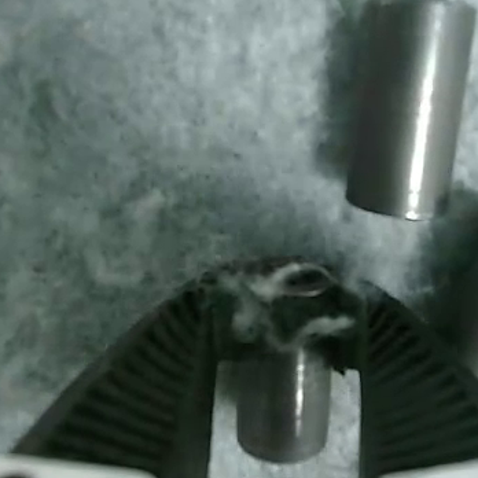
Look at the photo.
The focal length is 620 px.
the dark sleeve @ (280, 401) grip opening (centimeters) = 1.7
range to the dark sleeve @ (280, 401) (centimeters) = 10.7
